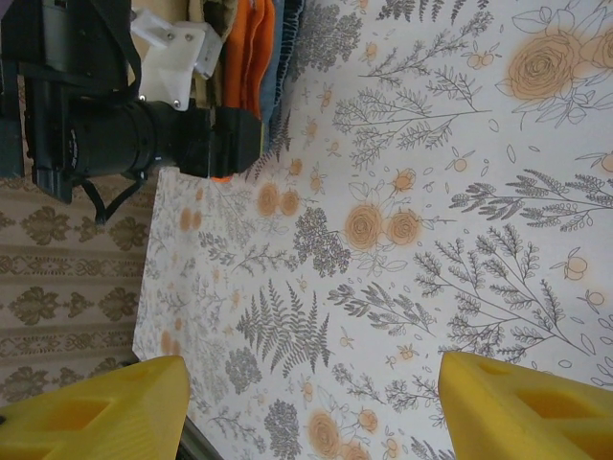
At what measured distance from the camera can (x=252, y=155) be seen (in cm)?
36.6

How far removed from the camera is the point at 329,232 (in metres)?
0.36

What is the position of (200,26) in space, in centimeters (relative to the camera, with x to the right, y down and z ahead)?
(-9.2, -17.2, 31.3)

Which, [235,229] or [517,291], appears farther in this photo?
[235,229]

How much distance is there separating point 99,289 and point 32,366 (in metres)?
0.16

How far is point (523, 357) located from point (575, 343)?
0.03 metres

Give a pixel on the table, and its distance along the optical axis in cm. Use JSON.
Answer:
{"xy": [460, 193], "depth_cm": 26.9}

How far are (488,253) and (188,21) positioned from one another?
1.010 ft

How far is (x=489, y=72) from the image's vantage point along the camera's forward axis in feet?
0.86

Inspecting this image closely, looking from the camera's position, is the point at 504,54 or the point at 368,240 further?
the point at 368,240

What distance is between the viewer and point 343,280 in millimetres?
341

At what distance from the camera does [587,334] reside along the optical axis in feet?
0.68

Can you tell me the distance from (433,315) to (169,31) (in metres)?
0.32

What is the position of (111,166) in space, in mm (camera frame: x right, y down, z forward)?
(-140, -45, 263)

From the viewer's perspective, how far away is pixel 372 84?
0.34 meters

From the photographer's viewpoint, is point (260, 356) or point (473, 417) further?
point (260, 356)

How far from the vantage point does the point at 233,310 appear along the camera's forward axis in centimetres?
46.9

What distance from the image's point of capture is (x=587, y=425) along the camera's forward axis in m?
0.06
